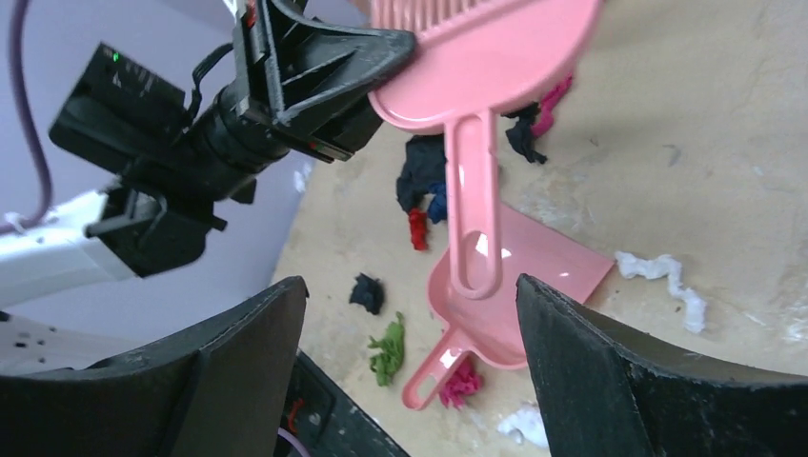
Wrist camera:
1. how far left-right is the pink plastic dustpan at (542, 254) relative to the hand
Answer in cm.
Right: 12 cm
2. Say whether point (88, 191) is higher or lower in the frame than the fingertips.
Higher
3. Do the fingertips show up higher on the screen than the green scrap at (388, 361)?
Yes
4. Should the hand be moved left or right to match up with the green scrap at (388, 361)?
Left
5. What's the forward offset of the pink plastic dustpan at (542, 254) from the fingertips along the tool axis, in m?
About 0.16 m
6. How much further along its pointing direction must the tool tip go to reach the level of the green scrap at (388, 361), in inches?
About 5 in
